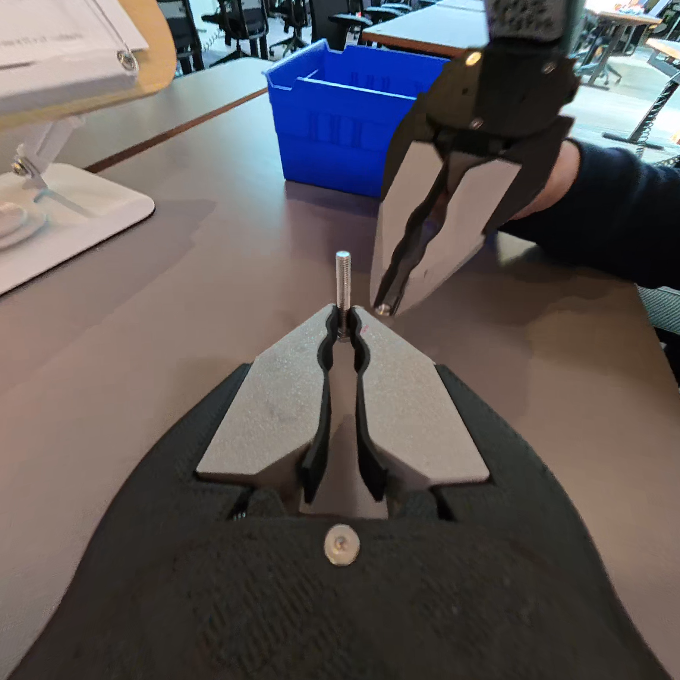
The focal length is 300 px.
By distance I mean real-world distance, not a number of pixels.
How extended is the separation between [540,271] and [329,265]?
210mm

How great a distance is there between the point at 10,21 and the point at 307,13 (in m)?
5.087

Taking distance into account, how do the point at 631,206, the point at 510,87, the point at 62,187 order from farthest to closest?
1. the point at 62,187
2. the point at 631,206
3. the point at 510,87

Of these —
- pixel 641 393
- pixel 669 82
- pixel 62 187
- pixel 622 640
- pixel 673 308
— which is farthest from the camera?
pixel 669 82

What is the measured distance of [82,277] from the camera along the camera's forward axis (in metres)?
0.241

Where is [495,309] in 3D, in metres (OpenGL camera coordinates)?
(0.133, 0.027, -0.255)

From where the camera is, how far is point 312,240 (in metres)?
0.295

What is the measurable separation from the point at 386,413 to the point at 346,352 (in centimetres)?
13.9

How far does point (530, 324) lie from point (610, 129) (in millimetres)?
4532

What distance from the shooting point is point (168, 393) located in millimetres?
187

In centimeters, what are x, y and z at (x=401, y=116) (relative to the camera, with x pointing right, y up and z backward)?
(5.8, 21.0, -27.8)

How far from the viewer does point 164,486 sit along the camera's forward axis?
63 millimetres

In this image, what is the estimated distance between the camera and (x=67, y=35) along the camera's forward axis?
0.187m

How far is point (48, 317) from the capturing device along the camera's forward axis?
0.705ft

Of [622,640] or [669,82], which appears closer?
[622,640]

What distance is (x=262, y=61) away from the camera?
718mm

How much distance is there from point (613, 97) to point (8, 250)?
20.720 ft

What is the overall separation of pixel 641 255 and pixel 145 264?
0.448 m

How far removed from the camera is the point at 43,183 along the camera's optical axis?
29.7 centimetres

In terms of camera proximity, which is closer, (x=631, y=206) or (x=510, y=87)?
(x=510, y=87)

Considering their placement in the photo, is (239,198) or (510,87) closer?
(510,87)

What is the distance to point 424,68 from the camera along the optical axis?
0.397 metres

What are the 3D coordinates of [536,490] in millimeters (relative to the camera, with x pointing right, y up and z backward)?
(40, -31, -61)
